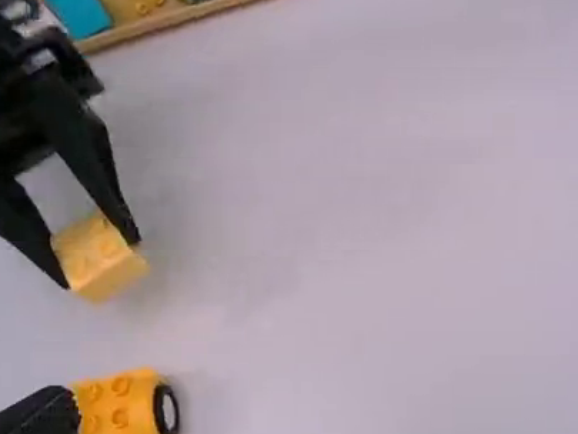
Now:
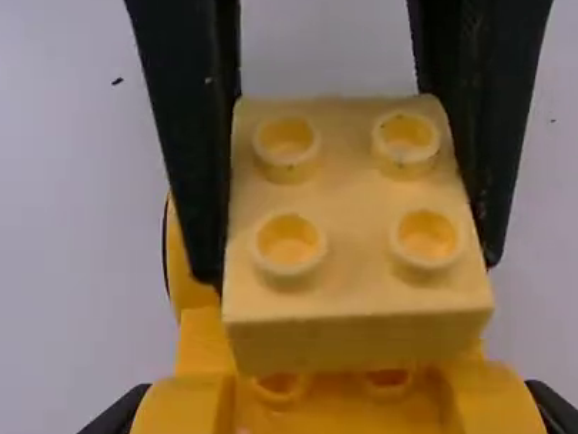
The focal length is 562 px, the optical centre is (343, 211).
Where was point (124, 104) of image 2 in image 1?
[0, 349]
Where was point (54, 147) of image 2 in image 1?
out of view
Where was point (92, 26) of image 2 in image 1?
out of view
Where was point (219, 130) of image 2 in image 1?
moved
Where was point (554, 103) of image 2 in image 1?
[209, 277]
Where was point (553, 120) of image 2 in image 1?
[208, 290]
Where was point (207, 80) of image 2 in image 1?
moved
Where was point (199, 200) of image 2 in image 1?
moved
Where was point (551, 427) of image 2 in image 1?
on the gripper
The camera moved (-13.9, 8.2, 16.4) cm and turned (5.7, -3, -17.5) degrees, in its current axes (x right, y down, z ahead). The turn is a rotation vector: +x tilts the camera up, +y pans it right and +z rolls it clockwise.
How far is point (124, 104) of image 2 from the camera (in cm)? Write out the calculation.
Same point in image 1: (0, 349)
Lens distortion: small
With the camera's turn undone = (0, 349) rotated by (-5.7, 3, 17.5) degrees = (-1, 298)
Shift in y = 298 − 104 = 194 px
Pixels from centre = 298 − 211 = 87 px
Depth = (focal length × move down − pixels from centre × move ahead) / shift = (562 × 8.2 − 87 × 16.4) / 194 = (4608.4 − 1426.8) / 194 = 3181.6 / 194 = 16.4 cm
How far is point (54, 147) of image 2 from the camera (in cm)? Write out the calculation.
Same point in image 1: out of view, so can't triangulate
Depth ≈ 15.0 cm
